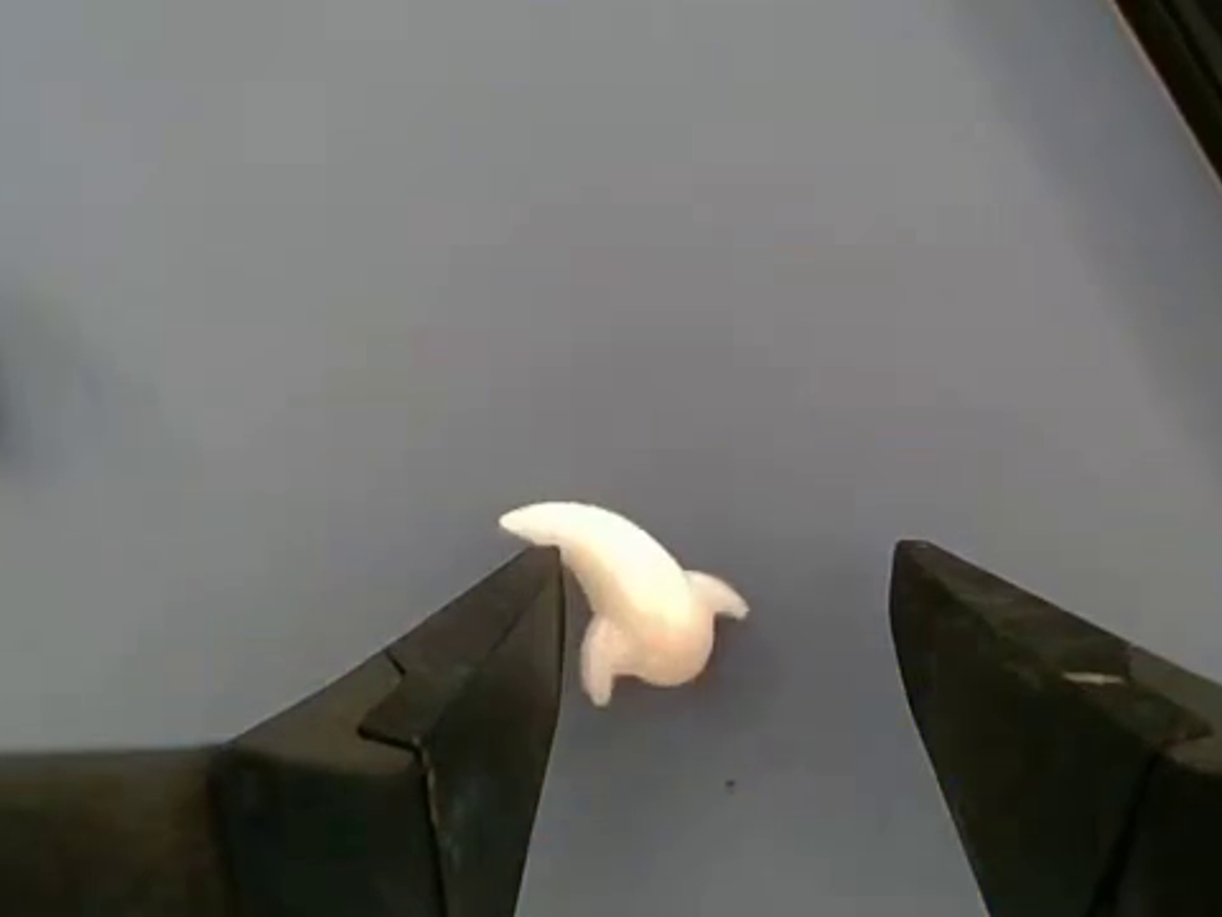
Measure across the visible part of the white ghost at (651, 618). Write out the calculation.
True size ≈ 2.7 cm
Endpoints: (595, 508), (683, 680)
Size in pixels = √((683 − 595)² + (680 − 508)²) = 193 px
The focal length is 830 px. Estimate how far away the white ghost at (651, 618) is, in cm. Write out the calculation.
Depth = focal length × true size / size in pixels = 830 × 2.7 / 193 = 11.6 cm
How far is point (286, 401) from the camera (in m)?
0.119
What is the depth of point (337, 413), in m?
0.119
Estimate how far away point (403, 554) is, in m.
0.117
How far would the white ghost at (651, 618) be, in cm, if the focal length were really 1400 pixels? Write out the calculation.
Depth = focal length × true size / size in pixels = 1400 × 2.7 / 193 = 19.6 cm
